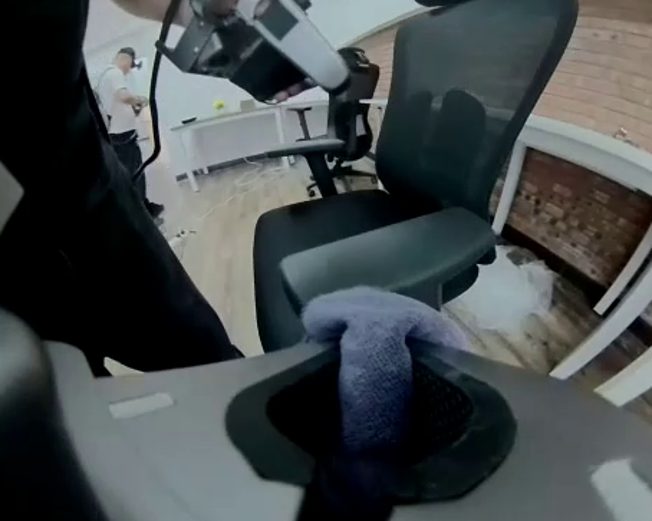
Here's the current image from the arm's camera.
1. Looking at this photo, what's the depth of the surface at (188, 172) in m? Use a full sentence.
The camera is separated from the surface at (188, 172) by 2.16 metres.
2. Estimate how far the surface at (458, 78) lies from the surface at (188, 172) in the physical scene. Use m. Use a full sentence.
Measured point to point, the surface at (188, 172) and the surface at (458, 78) are 2.64 metres apart.
3. I'd like the distance from the camera to the surface at (388, 76). Use m. Use a full sentence.
Measured from the camera, the surface at (388, 76) is 1.54 metres away.
